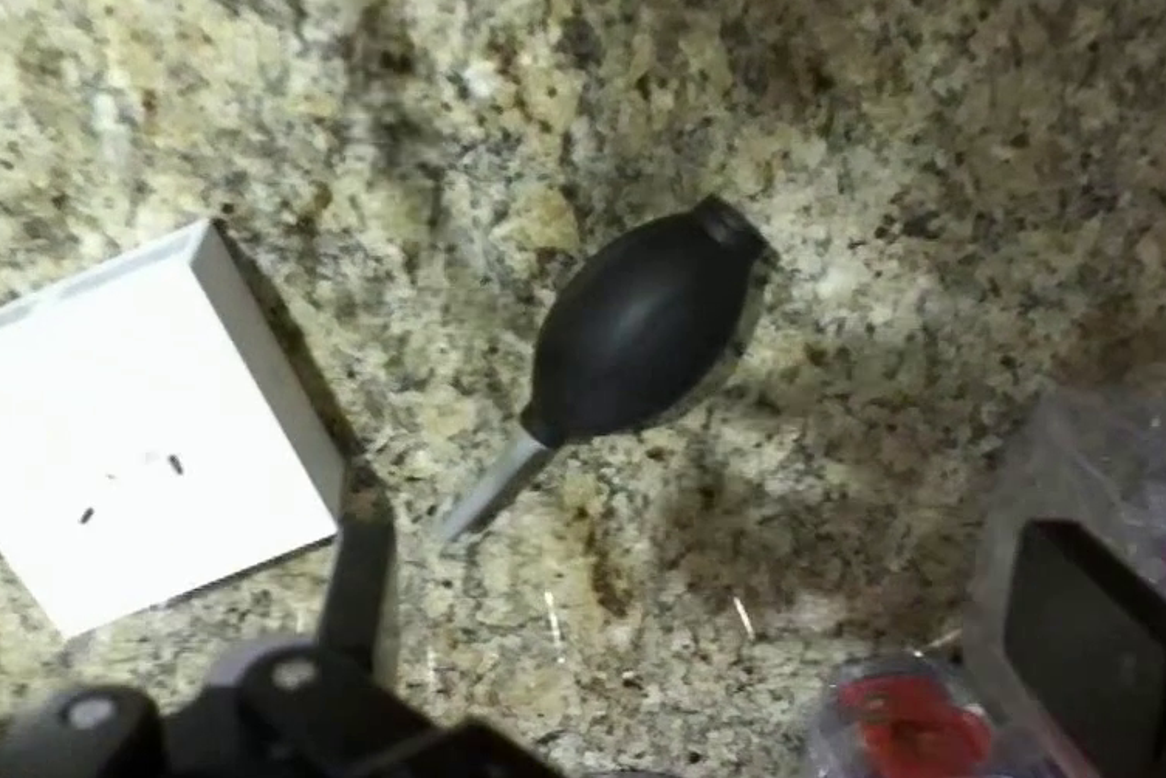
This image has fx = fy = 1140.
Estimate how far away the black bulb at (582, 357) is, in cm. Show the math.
Actual span ≈ 4.7 cm
Opposite edges: (549, 312), (637, 432)
Span in the image = √((637 - 549)² + (432 - 312)²) = 149 px
Depth = focal length · actual span / span in the image = 1140 · 4.7 / 149 = 36.0 cm
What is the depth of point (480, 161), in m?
0.359
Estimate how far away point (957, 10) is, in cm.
34.8
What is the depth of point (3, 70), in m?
0.334
